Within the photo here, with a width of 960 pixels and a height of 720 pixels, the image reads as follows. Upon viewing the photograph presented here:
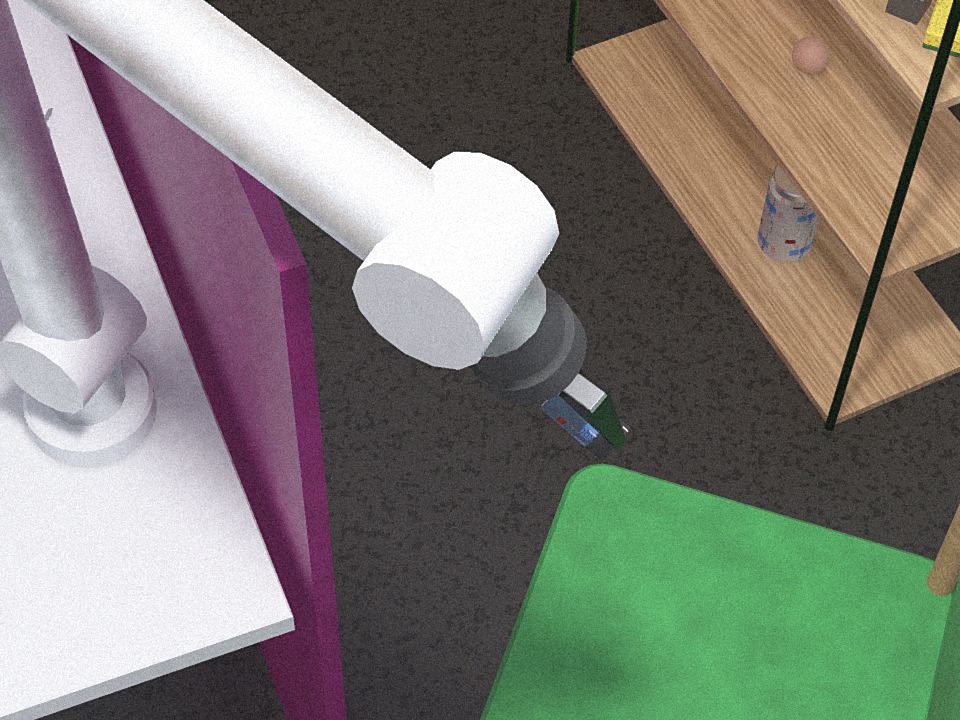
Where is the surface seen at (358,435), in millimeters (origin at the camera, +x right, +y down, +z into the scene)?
(-165, 102, 2641)

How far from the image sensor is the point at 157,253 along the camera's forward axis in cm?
216.8

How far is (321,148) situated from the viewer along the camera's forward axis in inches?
48.55

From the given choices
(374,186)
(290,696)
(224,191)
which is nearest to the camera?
(374,186)

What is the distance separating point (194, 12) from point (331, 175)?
0.147 metres

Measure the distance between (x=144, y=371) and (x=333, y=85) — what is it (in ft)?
3.960

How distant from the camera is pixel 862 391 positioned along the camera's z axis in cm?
268.2

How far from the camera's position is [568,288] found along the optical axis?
9.158ft

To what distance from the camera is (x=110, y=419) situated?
1853 mm

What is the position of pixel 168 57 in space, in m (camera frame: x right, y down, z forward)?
(-0.201, -0.195, 1.257)

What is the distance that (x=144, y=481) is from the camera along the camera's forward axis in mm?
1855

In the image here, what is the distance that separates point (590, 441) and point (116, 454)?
590 millimetres

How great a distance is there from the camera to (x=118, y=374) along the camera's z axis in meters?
1.832

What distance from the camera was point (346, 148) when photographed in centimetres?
123.3

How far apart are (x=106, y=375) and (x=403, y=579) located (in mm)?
818

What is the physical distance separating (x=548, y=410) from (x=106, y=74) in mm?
862

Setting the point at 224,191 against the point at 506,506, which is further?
the point at 506,506

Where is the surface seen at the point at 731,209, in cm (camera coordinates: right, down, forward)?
(37.0, -22.1, 286.3)

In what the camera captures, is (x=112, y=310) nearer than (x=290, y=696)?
Yes

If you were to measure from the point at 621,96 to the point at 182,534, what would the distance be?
1387 mm

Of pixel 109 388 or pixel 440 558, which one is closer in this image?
pixel 109 388

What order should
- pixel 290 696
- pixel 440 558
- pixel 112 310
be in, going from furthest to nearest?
pixel 440 558 → pixel 290 696 → pixel 112 310

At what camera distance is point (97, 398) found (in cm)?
181.9
